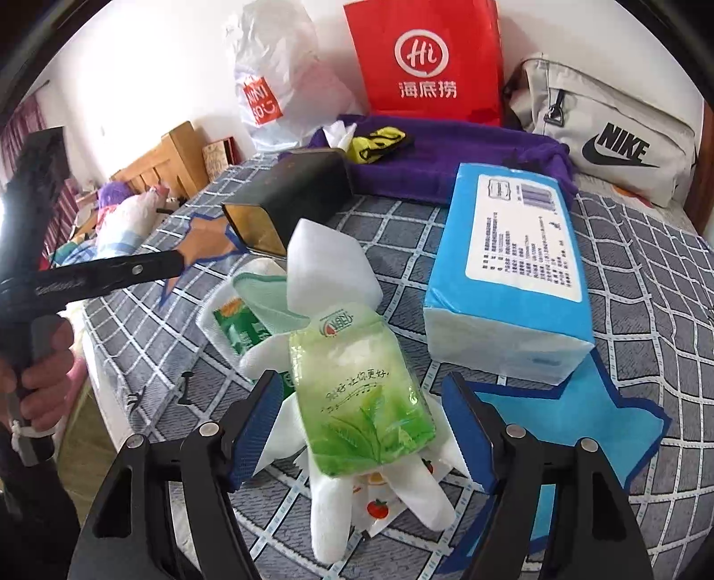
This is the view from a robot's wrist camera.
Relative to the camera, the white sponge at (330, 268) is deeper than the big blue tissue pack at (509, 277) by 4.0 cm.
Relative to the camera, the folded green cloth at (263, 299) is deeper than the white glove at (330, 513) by 6.6 cm.
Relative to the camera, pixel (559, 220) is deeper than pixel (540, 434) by 2.2 cm.
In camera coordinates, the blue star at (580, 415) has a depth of 11.4 cm.
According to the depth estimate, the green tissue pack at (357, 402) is 12.0 cm from the camera.
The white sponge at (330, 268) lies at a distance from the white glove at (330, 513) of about 13.5 cm.
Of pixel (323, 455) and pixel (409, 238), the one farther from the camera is pixel (409, 238).
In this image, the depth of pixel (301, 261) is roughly 16.2 cm.
